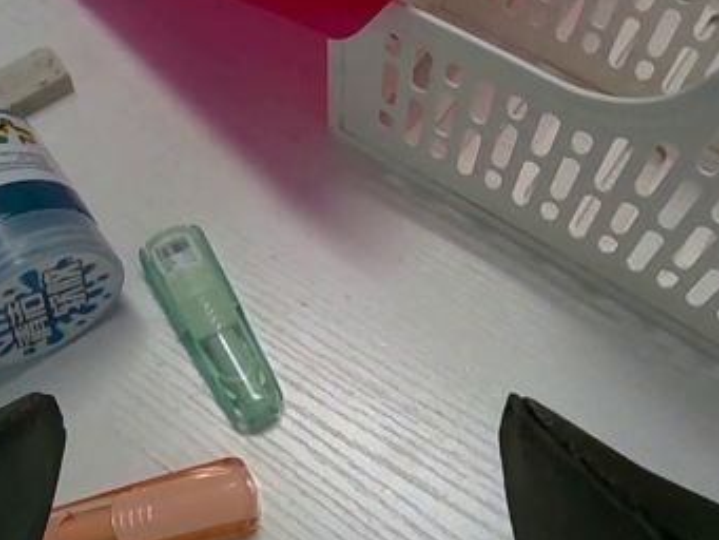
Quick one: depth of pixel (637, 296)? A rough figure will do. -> 32 centimeters
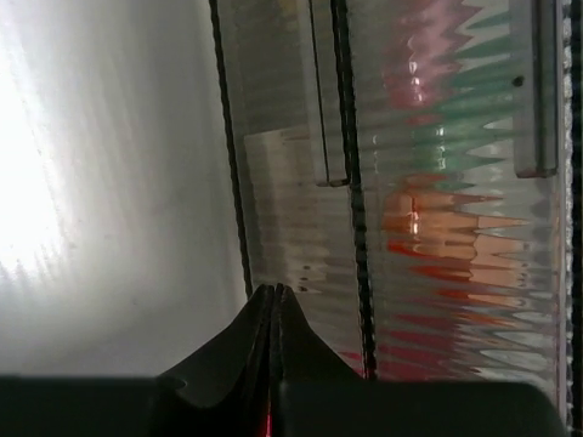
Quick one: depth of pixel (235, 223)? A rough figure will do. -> 17 centimeters
